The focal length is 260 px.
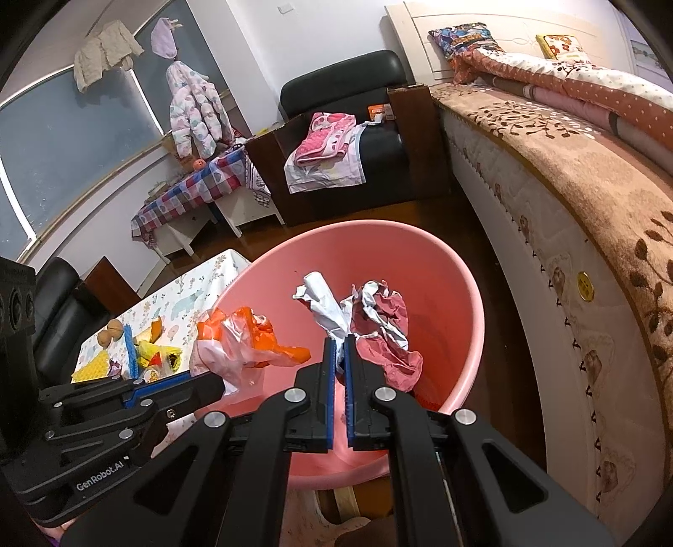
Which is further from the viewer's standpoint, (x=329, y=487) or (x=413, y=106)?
(x=413, y=106)

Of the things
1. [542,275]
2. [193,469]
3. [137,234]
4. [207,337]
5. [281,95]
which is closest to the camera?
[193,469]

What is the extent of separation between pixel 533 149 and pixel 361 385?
464 mm

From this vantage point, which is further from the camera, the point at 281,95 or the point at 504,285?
the point at 281,95

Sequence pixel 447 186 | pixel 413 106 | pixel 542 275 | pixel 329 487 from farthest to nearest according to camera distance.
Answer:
1. pixel 447 186
2. pixel 413 106
3. pixel 542 275
4. pixel 329 487

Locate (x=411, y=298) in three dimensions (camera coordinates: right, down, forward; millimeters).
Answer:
(75, 22, 257)

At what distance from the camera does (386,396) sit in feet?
0.256

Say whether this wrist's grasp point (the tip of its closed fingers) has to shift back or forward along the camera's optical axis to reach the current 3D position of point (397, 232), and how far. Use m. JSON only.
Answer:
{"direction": "forward", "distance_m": 0.091}

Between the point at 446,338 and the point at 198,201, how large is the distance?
1622 mm

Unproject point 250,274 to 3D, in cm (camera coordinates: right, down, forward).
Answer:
(-8.8, -0.3, 25.1)

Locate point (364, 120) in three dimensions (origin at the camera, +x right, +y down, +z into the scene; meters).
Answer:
(0.145, -0.862, 1.238)

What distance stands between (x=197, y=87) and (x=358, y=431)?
76.99 inches

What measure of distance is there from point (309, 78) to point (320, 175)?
83.7 centimetres

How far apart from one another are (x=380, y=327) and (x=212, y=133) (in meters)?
1.797

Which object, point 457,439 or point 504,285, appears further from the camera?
point 504,285

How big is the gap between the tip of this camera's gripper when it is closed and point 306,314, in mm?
171

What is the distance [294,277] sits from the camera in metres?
0.275

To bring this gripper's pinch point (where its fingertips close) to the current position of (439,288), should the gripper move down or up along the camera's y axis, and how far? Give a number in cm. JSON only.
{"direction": "up", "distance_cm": 2.8}

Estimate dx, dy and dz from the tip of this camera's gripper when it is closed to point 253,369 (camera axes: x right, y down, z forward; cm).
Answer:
(-4.8, 1.5, 0.3)

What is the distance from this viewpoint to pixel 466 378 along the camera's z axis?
107 mm

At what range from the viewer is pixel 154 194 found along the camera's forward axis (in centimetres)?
168.7

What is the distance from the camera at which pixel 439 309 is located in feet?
0.722

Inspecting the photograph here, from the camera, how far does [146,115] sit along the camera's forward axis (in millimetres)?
1605

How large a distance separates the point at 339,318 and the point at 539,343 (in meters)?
0.499

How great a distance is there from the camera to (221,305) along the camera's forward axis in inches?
9.00

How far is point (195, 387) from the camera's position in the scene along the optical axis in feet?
0.381

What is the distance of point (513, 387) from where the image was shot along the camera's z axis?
0.471 metres
